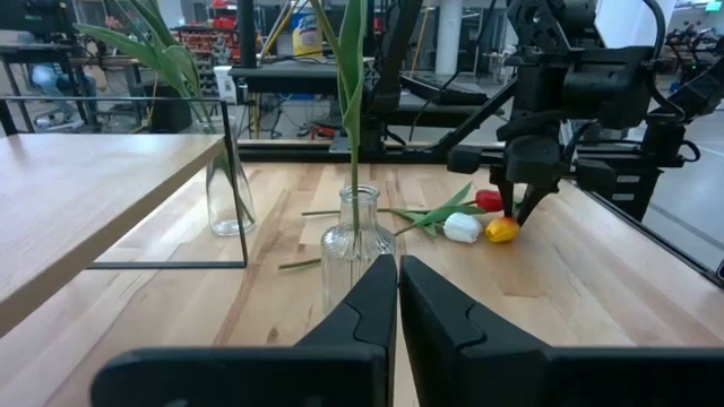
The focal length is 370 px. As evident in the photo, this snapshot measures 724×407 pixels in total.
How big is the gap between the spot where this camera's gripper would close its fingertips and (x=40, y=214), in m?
0.195

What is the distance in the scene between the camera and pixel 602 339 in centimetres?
30.4

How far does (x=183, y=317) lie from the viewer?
322 millimetres

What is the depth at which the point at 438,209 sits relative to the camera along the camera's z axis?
486mm

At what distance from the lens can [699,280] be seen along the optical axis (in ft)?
1.228

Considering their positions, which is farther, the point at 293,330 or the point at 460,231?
the point at 460,231

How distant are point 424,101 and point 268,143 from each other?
17.43 inches

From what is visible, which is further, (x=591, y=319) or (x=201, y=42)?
(x=201, y=42)

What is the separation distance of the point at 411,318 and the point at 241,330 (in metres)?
0.263

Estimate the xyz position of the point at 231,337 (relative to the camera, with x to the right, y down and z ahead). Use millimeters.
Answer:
(-111, 109, 302)

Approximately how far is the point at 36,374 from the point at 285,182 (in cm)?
38.6

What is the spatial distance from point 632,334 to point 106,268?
1.669ft

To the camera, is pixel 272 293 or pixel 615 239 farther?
pixel 615 239

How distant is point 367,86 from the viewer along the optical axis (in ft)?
2.161

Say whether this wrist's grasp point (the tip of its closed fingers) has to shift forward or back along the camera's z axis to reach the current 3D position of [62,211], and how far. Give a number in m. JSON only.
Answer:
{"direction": "forward", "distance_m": 0.080}

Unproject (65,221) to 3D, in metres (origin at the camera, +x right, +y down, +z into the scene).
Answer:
(-0.150, 0.007, 0.181)

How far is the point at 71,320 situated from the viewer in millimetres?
315

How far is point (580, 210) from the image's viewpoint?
0.516 meters

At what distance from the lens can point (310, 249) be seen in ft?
1.382

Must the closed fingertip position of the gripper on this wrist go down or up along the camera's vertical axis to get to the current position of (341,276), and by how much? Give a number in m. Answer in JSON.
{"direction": "down", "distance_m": 0.032}

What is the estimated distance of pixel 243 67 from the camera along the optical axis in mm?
976

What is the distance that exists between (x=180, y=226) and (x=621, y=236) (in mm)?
554

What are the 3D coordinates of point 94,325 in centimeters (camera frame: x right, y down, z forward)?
(-23.2, 10.2, 31.1)

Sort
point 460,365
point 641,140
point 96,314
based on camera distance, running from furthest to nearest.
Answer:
1. point 641,140
2. point 96,314
3. point 460,365

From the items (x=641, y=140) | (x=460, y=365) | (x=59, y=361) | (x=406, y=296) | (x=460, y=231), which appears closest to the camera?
(x=460, y=365)

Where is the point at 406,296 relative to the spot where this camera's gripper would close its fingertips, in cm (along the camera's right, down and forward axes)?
(0.0, 0.3, -2.1)

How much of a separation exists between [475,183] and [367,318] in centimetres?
57.0
